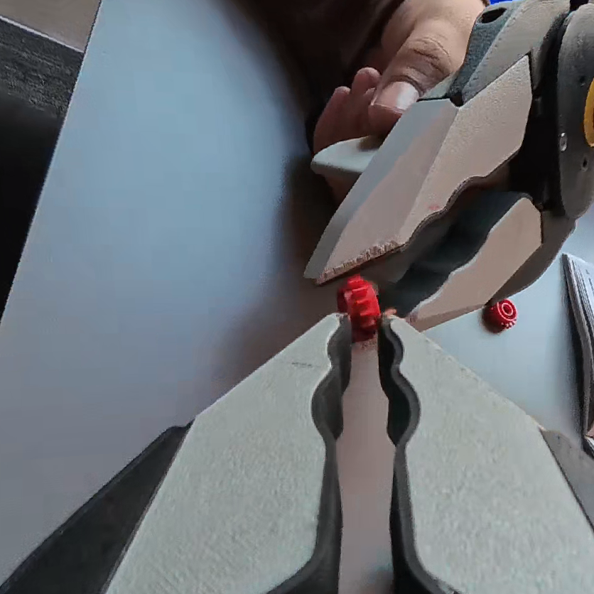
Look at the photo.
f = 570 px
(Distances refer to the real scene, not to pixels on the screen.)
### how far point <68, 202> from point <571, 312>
26.6 cm

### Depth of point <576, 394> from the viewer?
29.2 cm

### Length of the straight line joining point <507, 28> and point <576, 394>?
20.0 cm

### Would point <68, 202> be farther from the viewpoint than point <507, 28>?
Yes

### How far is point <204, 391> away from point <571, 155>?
16.1 cm

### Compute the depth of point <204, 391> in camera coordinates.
21.7 cm

